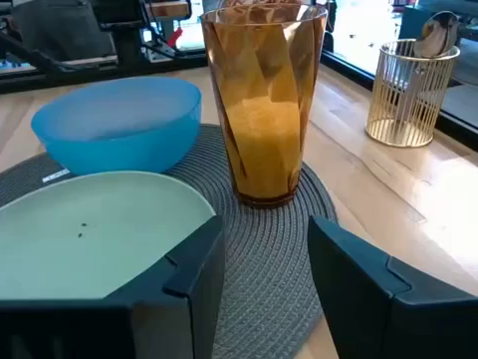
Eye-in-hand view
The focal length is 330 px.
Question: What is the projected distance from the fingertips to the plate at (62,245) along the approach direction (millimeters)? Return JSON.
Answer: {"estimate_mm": 133}

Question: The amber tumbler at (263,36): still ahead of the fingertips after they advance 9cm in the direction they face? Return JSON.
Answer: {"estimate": true}

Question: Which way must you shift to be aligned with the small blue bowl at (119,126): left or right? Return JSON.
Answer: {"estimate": "left"}

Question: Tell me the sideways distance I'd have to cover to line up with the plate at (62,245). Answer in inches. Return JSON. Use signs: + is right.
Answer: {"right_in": -6.4}

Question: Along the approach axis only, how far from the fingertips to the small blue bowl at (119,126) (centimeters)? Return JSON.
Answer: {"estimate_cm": 32.8}

